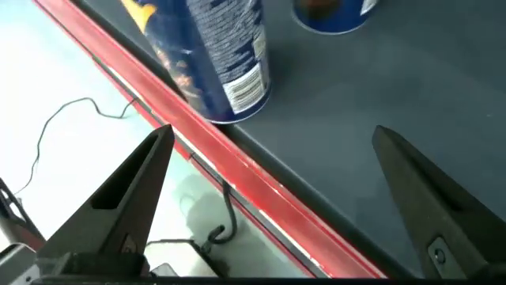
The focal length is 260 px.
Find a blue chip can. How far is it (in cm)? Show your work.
Position in the image: (329, 17)
Edge pixels: (295, 17), (368, 17)
Size in pixels = 368 - 295 = 73 px
Real size ≈ 5.6 cm
Distance = focal length × real size / size in pixels = 260 × 5.6 / 73 = 19.9 cm
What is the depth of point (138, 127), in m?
1.260
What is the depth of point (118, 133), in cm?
126.9
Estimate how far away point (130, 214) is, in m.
0.080
